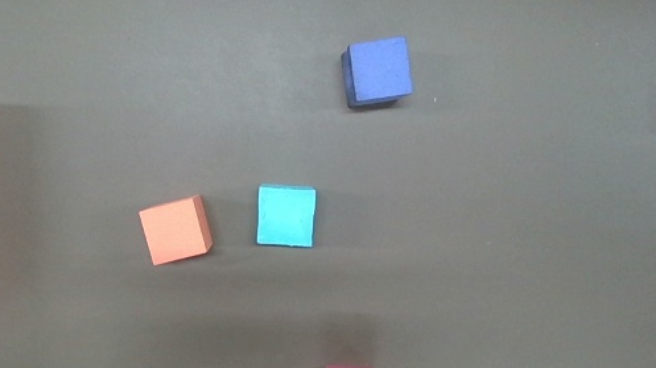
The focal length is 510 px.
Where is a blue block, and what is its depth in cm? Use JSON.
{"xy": [285, 207], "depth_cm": 53.9}
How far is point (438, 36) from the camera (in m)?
0.575
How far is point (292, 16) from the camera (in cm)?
57.6
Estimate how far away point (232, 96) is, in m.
0.587
